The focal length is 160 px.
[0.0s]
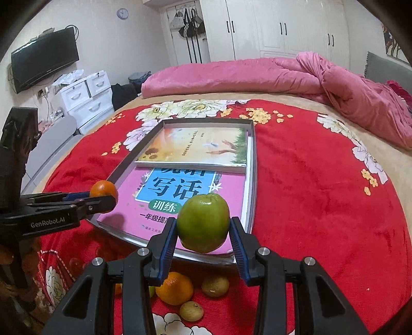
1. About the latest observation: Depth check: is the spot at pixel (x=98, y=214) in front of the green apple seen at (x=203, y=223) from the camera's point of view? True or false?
false
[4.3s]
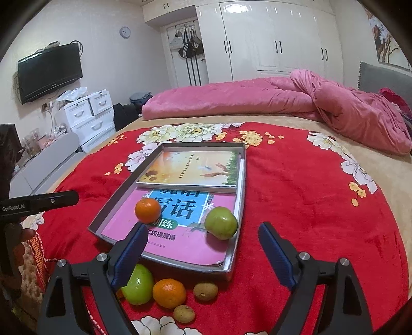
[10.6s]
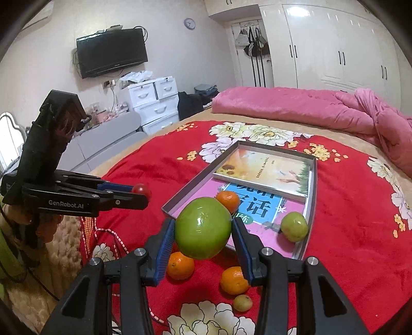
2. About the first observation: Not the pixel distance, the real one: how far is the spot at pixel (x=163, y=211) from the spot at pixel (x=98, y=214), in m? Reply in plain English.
The spot at pixel (x=163, y=211) and the spot at pixel (x=98, y=214) sit about 0.113 metres from each other.
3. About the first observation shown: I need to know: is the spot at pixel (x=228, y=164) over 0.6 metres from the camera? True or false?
false
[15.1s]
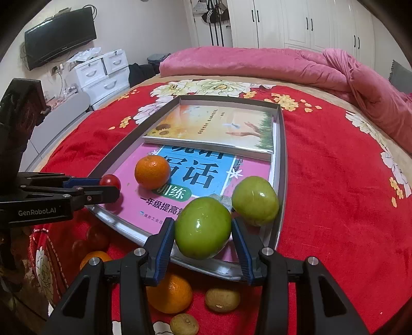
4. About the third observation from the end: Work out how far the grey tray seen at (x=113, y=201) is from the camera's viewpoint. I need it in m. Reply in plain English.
Measured from the camera, the grey tray seen at (x=113, y=201) is 0.258 metres away.
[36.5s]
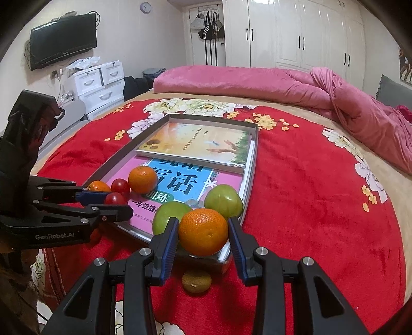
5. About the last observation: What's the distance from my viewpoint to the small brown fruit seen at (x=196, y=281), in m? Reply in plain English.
The depth of the small brown fruit seen at (x=196, y=281) is 0.118 metres.
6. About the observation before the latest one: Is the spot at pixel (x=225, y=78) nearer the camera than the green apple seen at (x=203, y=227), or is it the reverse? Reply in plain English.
Depth-wise, of the spot at pixel (x=225, y=78) and the green apple seen at (x=203, y=227), the nearer is the green apple seen at (x=203, y=227).
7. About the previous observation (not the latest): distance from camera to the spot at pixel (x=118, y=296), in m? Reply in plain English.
The spot at pixel (x=118, y=296) lies at roughly 0.107 metres from the camera.
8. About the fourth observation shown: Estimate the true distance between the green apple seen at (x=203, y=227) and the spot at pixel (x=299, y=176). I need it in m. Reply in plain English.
Between the green apple seen at (x=203, y=227) and the spot at pixel (x=299, y=176), the distance is 0.138 metres.
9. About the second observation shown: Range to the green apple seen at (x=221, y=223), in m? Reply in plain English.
The green apple seen at (x=221, y=223) appears at a camera distance of 0.180 metres.
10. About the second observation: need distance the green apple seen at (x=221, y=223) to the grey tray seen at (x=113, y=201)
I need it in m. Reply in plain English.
The distance from the green apple seen at (x=221, y=223) to the grey tray seen at (x=113, y=201) is 0.204 metres.
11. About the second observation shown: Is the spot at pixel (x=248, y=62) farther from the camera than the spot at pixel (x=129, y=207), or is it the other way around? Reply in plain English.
Of the spot at pixel (x=248, y=62) and the spot at pixel (x=129, y=207), the camera is farther from the spot at pixel (x=248, y=62).
